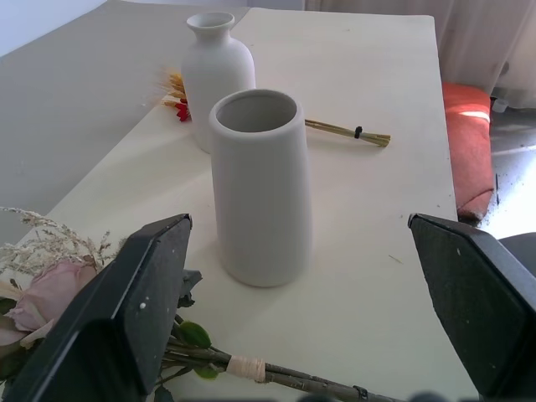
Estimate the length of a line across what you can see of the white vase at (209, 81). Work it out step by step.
Actual size: about 7.2 cm
Endpoints: (185, 87), (254, 73)
Size in the image = sqrt((254 - 185)^2 + (87 - 73)^2) = 70 px
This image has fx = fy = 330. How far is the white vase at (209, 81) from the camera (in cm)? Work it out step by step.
Distance from the camera = focal length * actual size / size in the image = 330 * 7.2 / 70 = 33.9 cm
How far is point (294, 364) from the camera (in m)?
0.227
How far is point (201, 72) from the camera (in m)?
0.317
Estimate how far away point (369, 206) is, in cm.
32.1
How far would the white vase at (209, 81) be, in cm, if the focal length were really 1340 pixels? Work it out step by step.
Distance from the camera = focal length * actual size / size in the image = 1340 * 7.2 / 70 = 137.8 cm
